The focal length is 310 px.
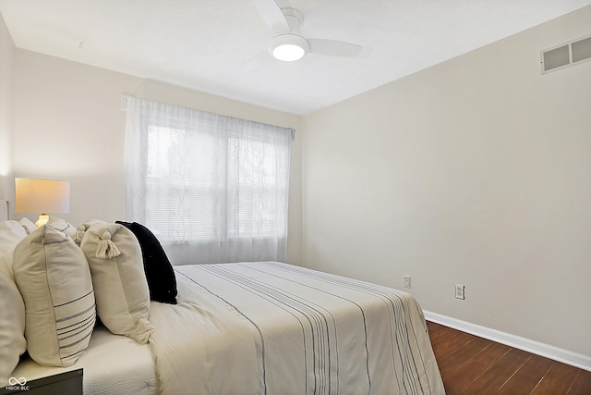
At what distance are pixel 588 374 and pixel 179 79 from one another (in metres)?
4.22

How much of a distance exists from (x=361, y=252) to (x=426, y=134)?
150 centimetres

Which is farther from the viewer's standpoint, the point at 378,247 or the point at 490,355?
the point at 378,247

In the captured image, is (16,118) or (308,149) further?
(308,149)

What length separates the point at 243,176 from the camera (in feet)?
12.9

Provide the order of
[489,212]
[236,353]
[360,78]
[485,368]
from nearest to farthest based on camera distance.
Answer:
[236,353] → [485,368] → [489,212] → [360,78]

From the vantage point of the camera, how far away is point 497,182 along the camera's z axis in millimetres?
2623

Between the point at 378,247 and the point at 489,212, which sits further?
the point at 378,247

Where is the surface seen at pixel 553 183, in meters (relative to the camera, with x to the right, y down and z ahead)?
(1.91, -0.10, 2.33)

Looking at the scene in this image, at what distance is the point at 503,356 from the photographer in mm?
2293

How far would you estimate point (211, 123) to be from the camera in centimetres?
371

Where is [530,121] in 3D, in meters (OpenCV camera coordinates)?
(1.84, -0.59, 2.46)

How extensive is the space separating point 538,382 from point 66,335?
2.55 m

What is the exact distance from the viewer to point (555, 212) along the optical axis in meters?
2.32

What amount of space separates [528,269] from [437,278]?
762 millimetres

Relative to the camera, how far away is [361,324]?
1.52 metres

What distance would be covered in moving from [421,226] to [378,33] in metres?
1.82

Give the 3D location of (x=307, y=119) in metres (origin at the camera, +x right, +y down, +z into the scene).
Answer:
(0.17, -1.13, 4.59)

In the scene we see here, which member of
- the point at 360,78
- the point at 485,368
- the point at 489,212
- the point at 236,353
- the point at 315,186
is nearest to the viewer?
the point at 236,353

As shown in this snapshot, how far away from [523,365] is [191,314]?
2258 mm

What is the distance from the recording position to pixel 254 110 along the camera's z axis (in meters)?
4.16

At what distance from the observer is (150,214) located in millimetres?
3305

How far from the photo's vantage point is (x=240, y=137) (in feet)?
12.9
